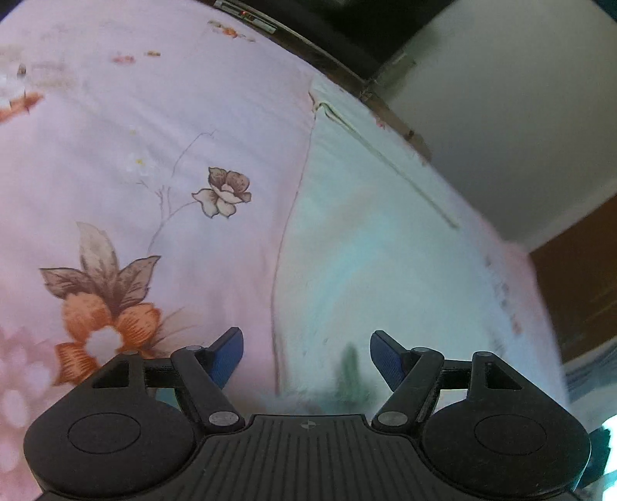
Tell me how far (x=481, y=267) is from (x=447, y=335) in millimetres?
367

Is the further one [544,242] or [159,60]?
[544,242]

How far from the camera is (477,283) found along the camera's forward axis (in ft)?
1.617

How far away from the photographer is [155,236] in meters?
0.162

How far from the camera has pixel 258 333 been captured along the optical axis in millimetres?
177

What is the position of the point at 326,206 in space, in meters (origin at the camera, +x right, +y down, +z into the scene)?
(0.017, -0.055, 0.269)

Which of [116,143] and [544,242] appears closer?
[116,143]

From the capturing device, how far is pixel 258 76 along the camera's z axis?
1.101 ft

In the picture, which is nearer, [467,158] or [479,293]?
[479,293]

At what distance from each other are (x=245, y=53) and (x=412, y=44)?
1099 millimetres

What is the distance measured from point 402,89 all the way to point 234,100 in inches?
49.31

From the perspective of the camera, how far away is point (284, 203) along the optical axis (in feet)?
0.790

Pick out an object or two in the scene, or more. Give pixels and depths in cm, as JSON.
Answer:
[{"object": "pink floral bedsheet", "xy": [116, 162], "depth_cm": 15.9}, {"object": "pale mint-green small garment", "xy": [370, 247], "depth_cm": 28.3}, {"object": "white wall", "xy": [501, 96], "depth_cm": 105.8}]

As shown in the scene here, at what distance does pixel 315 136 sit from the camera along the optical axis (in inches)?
13.31

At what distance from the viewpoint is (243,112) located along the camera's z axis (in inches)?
10.70

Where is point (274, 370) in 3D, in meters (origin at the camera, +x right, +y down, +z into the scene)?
(-0.021, 0.064, 0.168)

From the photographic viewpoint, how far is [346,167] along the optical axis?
0.342 meters

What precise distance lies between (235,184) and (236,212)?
1.17 inches
